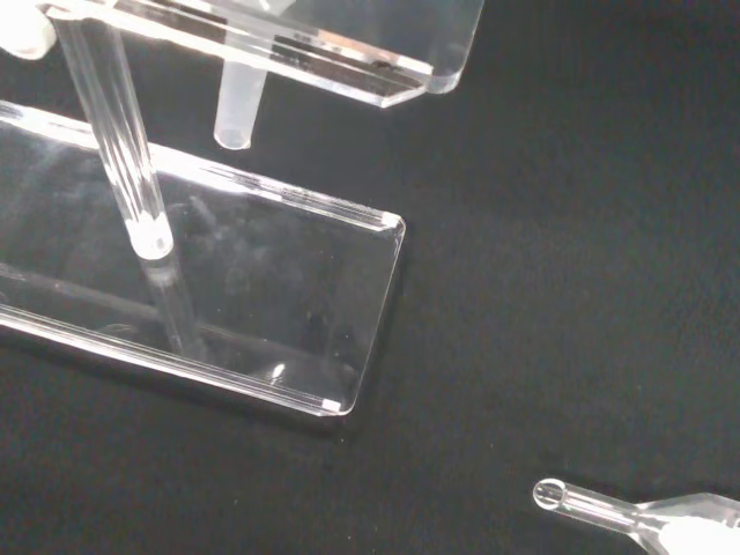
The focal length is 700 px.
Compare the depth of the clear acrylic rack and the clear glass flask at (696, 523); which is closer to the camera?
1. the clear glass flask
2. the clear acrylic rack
1

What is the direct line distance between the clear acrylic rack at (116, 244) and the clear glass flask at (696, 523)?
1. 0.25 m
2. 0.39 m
1

